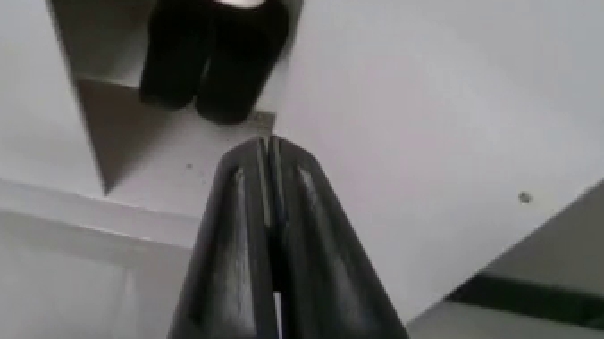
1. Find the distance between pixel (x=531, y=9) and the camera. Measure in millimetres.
Maybe 374 mm.
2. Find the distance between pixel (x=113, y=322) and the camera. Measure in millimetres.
Maybe 1043 mm.
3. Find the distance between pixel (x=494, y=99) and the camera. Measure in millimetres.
Maybe 430 mm.
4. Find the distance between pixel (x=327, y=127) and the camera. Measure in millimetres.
Maybe 631 mm.
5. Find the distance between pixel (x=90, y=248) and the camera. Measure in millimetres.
Maybe 1091 mm.
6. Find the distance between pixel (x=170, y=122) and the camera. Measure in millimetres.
Maybe 1046 mm.
